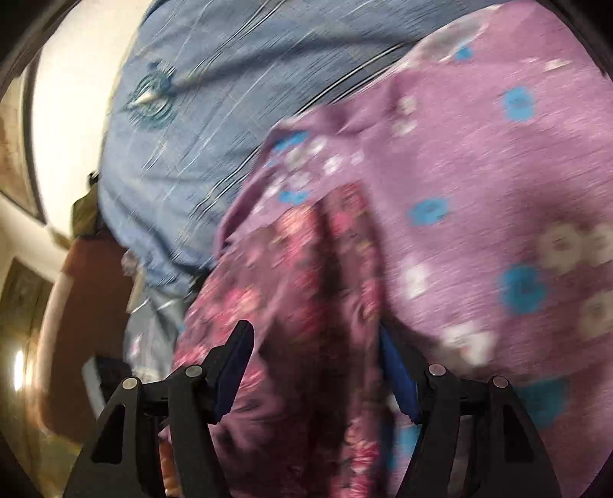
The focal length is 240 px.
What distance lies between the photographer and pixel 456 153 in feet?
0.33

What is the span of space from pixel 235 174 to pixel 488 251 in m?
0.30

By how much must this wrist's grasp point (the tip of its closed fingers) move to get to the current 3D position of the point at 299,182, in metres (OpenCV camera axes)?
(-0.015, -0.127, 0.129)

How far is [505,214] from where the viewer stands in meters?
0.07

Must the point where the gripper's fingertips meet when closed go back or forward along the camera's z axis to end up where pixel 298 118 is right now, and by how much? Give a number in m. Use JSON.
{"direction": "forward", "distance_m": 0.072}

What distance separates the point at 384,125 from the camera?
14.6cm

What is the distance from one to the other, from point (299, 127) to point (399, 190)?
0.14 metres

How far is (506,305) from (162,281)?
66.6cm

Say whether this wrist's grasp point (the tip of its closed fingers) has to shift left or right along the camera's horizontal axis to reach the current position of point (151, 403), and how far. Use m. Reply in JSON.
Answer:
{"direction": "left", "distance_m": 0.060}

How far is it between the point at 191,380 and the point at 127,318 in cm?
82.8

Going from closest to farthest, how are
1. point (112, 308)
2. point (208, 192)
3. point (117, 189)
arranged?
point (208, 192)
point (117, 189)
point (112, 308)

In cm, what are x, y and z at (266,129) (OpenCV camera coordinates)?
(-5.3, -15.6, 24.3)

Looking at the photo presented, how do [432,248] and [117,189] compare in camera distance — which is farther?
[117,189]

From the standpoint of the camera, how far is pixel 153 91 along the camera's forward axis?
0.22 meters

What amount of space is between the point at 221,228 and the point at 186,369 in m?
0.30

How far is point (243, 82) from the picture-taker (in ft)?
0.68

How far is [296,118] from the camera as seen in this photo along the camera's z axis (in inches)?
8.00

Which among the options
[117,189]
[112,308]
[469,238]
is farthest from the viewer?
[112,308]

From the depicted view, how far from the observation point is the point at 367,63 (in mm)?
163

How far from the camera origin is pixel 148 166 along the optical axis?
33.0 centimetres

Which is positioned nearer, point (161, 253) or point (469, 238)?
point (469, 238)

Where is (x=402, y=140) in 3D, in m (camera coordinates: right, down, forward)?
(0.058, -0.078, 0.128)

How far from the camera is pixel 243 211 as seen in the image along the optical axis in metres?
0.32

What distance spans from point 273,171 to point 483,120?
0.23 meters

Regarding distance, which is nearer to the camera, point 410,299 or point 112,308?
point 410,299

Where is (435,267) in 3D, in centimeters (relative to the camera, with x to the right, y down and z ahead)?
(5.8, 0.3, 9.9)

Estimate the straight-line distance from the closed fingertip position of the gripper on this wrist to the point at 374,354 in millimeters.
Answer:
41
